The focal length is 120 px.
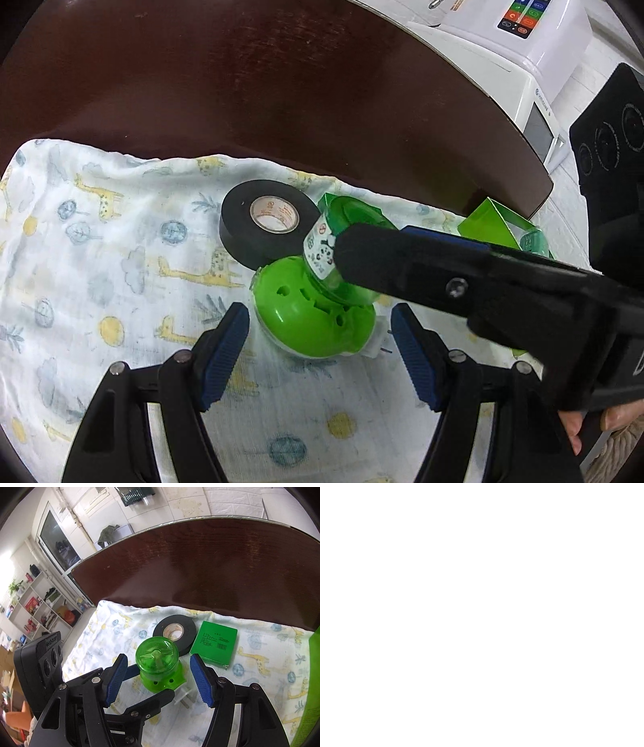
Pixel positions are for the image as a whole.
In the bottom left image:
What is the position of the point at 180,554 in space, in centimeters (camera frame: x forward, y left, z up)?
(13.4, -2.6, 8.7)

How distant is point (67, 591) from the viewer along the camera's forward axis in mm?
1643

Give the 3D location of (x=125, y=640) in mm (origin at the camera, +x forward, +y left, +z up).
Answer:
(254, 72, -37)

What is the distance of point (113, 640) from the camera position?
269mm

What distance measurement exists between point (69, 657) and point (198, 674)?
0.372 metres

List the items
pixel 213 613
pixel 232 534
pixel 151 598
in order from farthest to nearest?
1. pixel 151 598
2. pixel 213 613
3. pixel 232 534

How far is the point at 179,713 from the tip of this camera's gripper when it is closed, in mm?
91

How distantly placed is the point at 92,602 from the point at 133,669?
0.323m

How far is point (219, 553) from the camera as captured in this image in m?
0.110

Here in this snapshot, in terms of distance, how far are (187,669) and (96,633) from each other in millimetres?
258

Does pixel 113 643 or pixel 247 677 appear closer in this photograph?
pixel 247 677

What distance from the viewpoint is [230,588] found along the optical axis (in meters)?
0.139

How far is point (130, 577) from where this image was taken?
0.209 meters

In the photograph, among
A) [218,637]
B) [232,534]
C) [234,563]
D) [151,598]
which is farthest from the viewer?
[151,598]

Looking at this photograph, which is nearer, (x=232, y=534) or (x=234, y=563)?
(x=232, y=534)

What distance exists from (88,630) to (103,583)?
16.0cm

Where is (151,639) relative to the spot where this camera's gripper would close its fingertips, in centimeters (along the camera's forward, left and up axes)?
(0.4, 1.0, 1.9)

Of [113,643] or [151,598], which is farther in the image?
[113,643]

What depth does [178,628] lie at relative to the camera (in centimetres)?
20.2

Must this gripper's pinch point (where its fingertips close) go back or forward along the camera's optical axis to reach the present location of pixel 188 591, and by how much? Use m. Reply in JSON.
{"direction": "forward", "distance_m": 0.051}

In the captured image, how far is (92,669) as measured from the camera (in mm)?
237

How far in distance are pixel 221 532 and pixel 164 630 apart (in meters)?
0.171

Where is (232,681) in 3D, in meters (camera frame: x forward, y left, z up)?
(0.135, -0.102, -0.080)

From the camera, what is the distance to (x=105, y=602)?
12.55 inches

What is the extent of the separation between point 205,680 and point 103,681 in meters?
0.071

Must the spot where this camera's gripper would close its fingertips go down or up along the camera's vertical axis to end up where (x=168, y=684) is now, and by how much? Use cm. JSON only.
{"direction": "down", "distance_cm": 3.6}

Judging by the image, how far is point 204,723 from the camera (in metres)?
0.115
